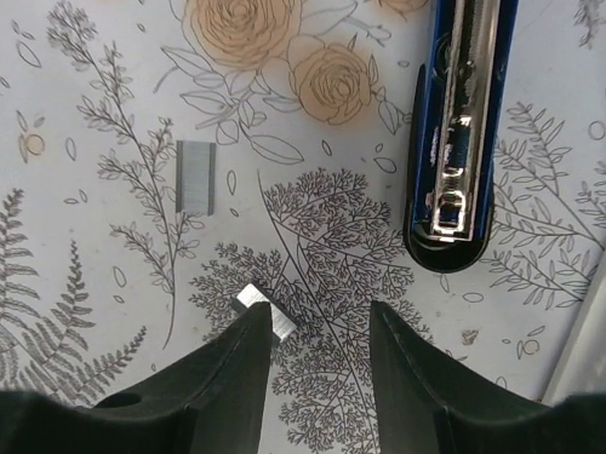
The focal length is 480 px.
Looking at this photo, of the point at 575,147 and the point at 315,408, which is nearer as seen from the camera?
the point at 575,147

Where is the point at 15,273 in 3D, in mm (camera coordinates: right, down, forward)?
(-115, 19, 194)

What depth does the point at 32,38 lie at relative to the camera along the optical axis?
0.18 meters

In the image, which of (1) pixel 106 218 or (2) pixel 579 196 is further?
(1) pixel 106 218

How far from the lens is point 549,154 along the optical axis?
0.17 metres

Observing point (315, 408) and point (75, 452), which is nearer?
point (75, 452)

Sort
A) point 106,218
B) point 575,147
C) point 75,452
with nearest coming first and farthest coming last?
point 75,452, point 575,147, point 106,218

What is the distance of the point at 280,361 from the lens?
0.19m

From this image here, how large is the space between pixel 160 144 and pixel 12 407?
0.16 meters

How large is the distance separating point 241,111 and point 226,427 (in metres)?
0.12

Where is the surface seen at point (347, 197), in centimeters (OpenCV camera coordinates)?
(1.6, -1.1, 17.6)

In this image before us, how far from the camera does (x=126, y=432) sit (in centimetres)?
4.5

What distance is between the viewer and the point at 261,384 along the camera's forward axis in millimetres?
124

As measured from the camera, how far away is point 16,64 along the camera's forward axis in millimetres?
182

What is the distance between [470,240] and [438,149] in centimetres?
3.0

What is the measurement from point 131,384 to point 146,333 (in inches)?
0.94

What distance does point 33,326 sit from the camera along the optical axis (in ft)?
0.65

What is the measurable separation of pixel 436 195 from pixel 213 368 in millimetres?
86

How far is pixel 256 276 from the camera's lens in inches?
7.23

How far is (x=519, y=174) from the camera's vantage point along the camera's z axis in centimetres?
16.8

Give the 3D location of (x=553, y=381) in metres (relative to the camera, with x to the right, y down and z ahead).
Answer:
(0.095, 0.059, 0.173)

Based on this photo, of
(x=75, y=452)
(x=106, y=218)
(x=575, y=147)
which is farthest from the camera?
(x=106, y=218)

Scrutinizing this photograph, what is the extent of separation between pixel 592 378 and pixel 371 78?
133 millimetres
